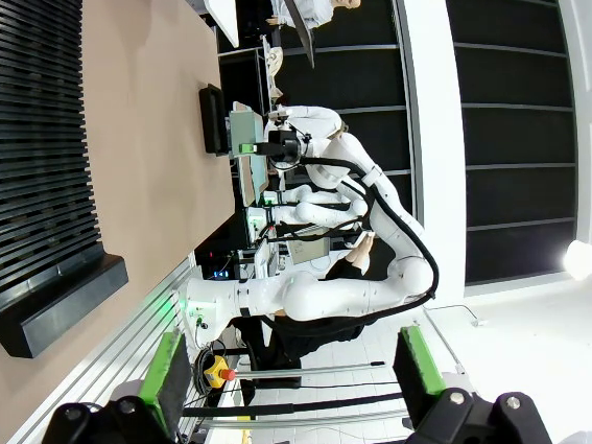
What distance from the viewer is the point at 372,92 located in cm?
483.4

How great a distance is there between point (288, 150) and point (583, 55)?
5.752 m

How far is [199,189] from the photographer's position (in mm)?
851

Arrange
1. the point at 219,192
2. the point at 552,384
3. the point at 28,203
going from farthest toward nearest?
the point at 552,384
the point at 219,192
the point at 28,203

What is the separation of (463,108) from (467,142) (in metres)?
0.487

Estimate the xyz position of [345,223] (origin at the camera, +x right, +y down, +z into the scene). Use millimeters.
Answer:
(288, 6, 2206)

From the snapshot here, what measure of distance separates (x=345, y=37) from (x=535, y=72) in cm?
289.9

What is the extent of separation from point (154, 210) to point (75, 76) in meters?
0.287

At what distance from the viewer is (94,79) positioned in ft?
1.320

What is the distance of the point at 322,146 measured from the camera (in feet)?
3.649

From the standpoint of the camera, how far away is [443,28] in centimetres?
430.2

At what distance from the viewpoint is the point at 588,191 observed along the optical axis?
15.122 feet

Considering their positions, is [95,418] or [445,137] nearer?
[95,418]

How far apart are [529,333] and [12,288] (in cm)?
510.2

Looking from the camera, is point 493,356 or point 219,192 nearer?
point 219,192

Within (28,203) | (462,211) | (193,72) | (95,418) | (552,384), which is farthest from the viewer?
(462,211)

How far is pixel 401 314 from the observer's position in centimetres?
500.4

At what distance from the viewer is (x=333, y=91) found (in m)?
4.853

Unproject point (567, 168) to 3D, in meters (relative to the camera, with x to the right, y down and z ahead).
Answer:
(4.266, -0.864, 4.840)

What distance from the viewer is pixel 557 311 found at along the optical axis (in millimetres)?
4294

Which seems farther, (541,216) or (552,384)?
(541,216)

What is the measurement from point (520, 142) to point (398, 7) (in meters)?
2.597

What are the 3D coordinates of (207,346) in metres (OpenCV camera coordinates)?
(-0.281, 0.392, 1.130)
